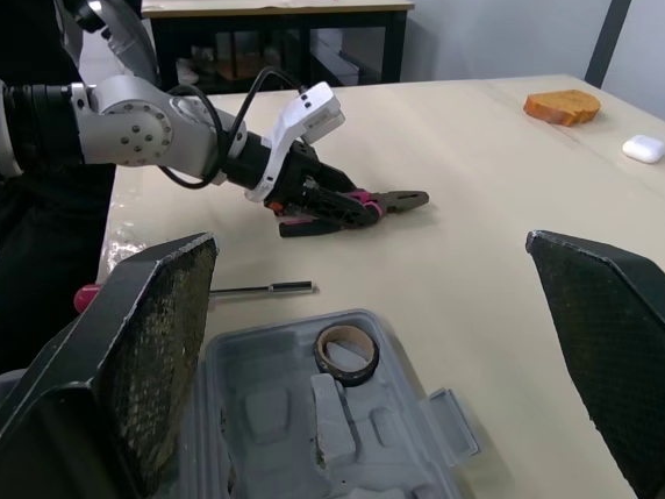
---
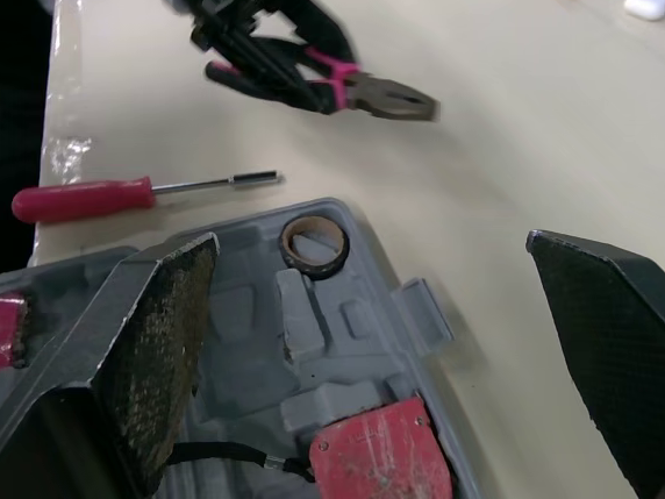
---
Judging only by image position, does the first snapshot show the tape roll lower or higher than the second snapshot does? lower
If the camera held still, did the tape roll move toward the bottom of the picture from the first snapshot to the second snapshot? no
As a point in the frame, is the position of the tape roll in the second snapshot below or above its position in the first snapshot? above
